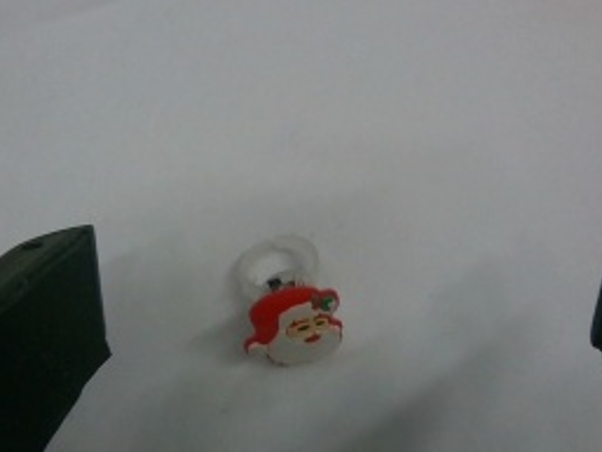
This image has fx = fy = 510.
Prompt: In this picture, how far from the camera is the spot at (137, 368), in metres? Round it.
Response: 0.12 metres

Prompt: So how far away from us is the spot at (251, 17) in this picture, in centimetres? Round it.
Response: 19 centimetres

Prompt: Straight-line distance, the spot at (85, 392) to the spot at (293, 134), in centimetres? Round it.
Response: 9 centimetres

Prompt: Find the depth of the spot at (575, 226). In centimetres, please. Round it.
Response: 16 centimetres

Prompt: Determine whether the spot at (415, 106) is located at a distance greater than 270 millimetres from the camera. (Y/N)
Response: N

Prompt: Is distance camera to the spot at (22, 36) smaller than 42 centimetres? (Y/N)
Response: Y

